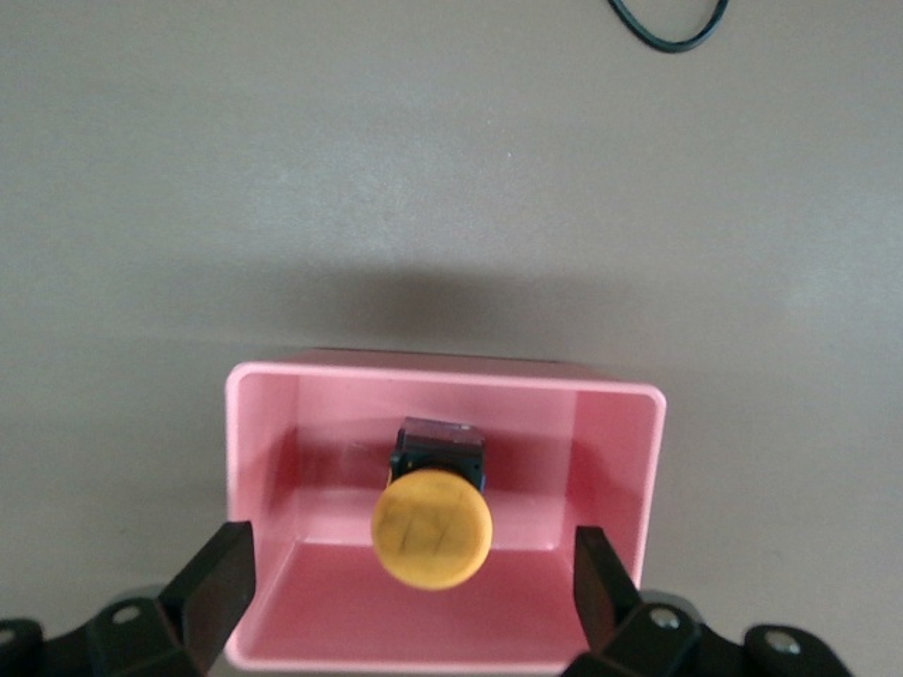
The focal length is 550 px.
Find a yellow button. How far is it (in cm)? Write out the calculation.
Location: (431, 528)
Endpoints: (371, 529), (491, 529)
Size in pixels = 491 − 371 = 120 px
Real size ≈ 3.7 cm
Distance = focal length × real size ÷ size in pixels = 550 × 3.7 ÷ 120 = 17.0 cm
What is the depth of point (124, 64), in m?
0.21
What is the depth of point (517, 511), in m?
0.26
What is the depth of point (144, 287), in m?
0.23
